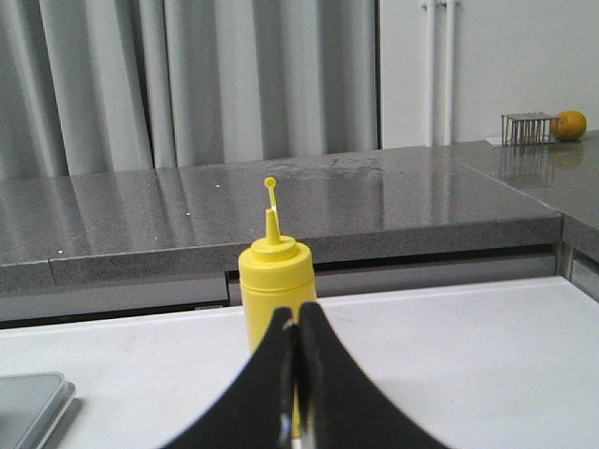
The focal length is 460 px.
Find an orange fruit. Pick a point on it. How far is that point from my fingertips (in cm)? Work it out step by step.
Where the fingertips would meet: pixel (305, 339), depth ≈ 11.7 cm
Orange fruit: pixel (568, 126), depth ≈ 98.4 cm
Ahead = object depth - fingertip depth = 98.4 - 11.7 = 86.7 cm
Right of the fingertips ≈ 56.4 cm
Down from the fingertips ≈ -21.9 cm
Total distance = √(ahead² + right² + down²) = √(86.7² + 56.4² + (-21.9)²) = 105.7 cm
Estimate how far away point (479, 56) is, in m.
1.074
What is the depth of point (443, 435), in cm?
37.5
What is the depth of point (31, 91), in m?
1.126
